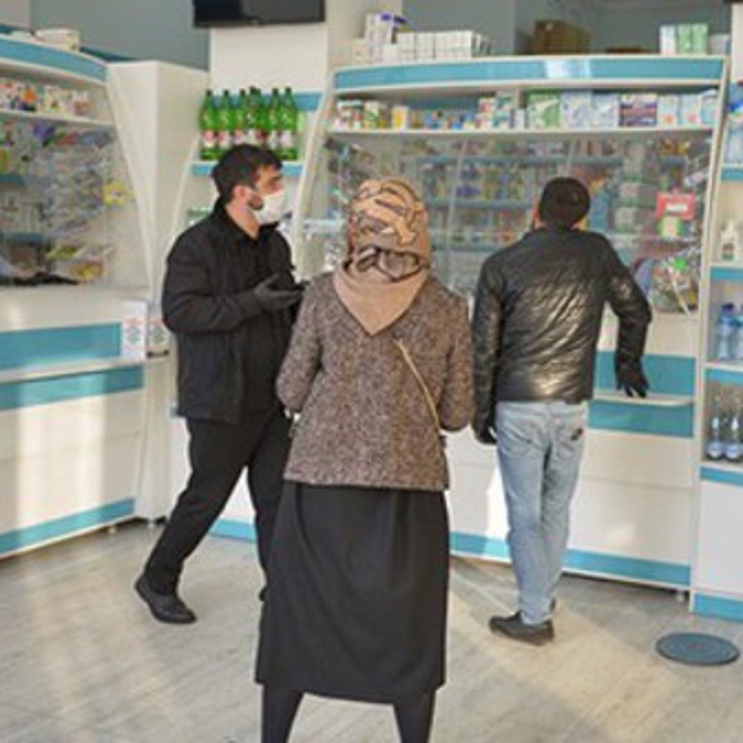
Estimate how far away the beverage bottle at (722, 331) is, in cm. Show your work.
Opposite edges: (726, 302), (722, 361)
Actual span ~ 23.9 cm
Span in pixels = sqrt((726 - 722)**2 + (361 - 302)**2) = 59 px
Focal length ~ 1150 px
Distance from the camera = focal length * actual span / span in pixels = 1150 * 23.9 / 59 = 465.8 cm
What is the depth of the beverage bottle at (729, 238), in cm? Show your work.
Opposite edges: (732, 219), (729, 262)
Actual span ~ 17.8 cm
Span in pixels = sqrt((732 - 729)**2 + (262 - 219)**2) = 43 px
Distance from the camera = focal length * actual span / span in pixels = 1150 * 17.8 / 43 = 476.0 cm
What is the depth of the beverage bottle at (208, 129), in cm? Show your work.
Opposite edges: (208, 90), (209, 160)
Actual span ~ 35.3 cm
Span in pixels = sqrt((209 - 208)**2 + (160 - 90)**2) = 70 px
Distance from the camera = focal length * actual span / span in pixels = 1150 * 35.3 / 70 = 579.9 cm
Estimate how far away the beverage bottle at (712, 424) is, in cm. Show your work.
Opposite edges: (720, 390), (717, 459)
Actual span ~ 28.4 cm
Span in pixels = sqrt((720 - 717)**2 + (459 - 390)**2) = 69 px
Distance from the camera = focal length * actual span / span in pixels = 1150 * 28.4 / 69 = 473.3 cm
